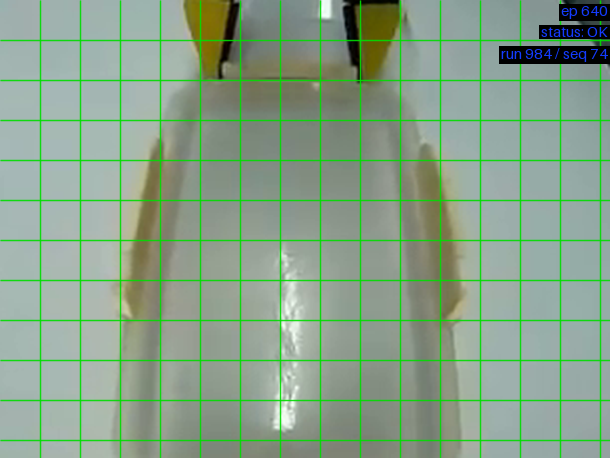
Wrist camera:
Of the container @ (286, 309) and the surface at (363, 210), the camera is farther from the surface at (363, 210).
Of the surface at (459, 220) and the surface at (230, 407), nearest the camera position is the surface at (230, 407).
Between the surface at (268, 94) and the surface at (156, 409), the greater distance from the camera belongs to the surface at (268, 94).
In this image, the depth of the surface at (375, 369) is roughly 12.9 centimetres.
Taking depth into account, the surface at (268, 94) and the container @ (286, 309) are 10.0 centimetres apart.
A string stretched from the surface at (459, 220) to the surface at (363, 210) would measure 4.1 centimetres.
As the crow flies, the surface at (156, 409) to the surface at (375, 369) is 7.3 centimetres.
